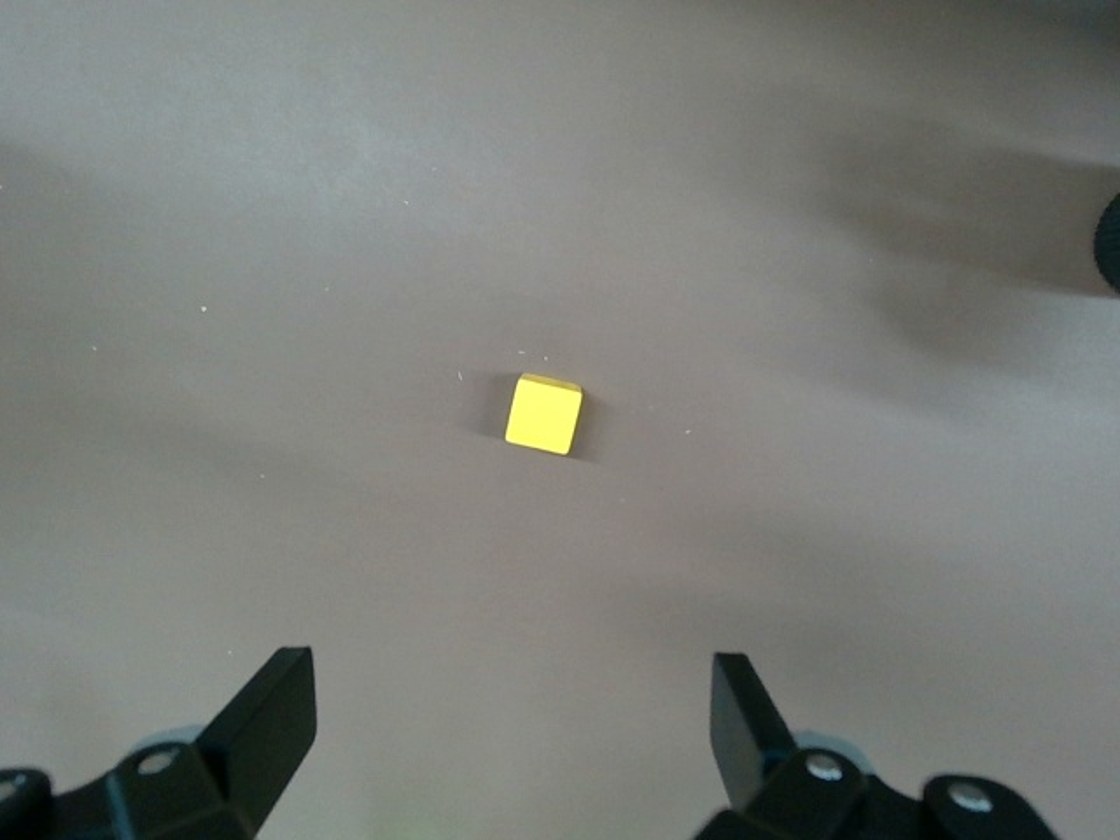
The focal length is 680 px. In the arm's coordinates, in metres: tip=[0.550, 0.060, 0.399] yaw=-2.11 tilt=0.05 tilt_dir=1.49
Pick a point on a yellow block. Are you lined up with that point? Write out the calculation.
Yellow block: at (546, 403)
Where the gripper would land: (567, 436)
Gap right in the image ≈ -0.015 m
Gap up in the image ≈ 0.026 m
Image right, in the arm's axes = (cos(yaw), sin(yaw)) = (cos(-2.11), sin(-2.11)) = (-0.513, -0.858)
Image up, in the arm's axes = (-sin(yaw), cos(yaw)) = (0.858, -0.513)
Move = gap right · image right + gap up · image up = -0.015 · (-0.513, -0.858) + 0.026 · (0.858, -0.513) = (0.030, 0.000) m
Target = tip + move = (0.550, 0.060) + (0.030, 0.000) = (0.580, 0.060) m
Distance to move = √(0.030² + 0.000²) = 0.030 m
Lined up (within 0.02 m)? 0.030 ≥ 0.02, so no
